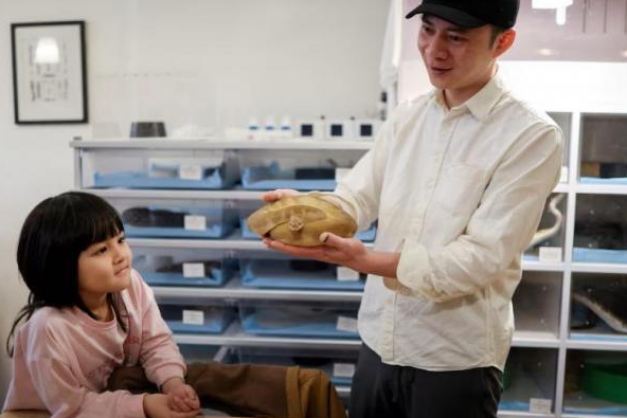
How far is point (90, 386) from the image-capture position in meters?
1.15

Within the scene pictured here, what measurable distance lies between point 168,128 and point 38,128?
2.17 feet

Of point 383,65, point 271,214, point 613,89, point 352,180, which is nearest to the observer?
point 271,214

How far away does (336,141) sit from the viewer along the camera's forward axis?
2.01 meters

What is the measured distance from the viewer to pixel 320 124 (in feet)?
7.16

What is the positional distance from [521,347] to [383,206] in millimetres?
1176

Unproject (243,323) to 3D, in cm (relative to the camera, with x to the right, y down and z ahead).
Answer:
(-26, 43, 211)

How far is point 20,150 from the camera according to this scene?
261 cm

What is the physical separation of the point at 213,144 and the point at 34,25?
1181 millimetres

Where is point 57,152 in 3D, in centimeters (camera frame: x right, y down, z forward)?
(-118, -26, 258)

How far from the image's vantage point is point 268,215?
42.2 inches

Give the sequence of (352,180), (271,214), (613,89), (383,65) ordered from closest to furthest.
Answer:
1. (271,214)
2. (352,180)
3. (613,89)
4. (383,65)

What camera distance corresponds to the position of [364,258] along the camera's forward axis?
3.32 feet

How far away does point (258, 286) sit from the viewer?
2040 millimetres

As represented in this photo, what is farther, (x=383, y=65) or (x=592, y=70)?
(x=383, y=65)

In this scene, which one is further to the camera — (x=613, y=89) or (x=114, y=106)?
(x=114, y=106)

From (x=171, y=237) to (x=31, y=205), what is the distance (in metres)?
1.02

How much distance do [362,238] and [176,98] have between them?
104 centimetres

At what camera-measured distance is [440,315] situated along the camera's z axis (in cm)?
107

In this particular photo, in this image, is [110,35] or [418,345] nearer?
[418,345]

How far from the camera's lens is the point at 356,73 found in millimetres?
2435

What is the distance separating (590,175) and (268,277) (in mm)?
1160

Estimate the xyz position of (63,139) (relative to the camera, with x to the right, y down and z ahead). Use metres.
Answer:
(-1.15, -0.32, 2.57)
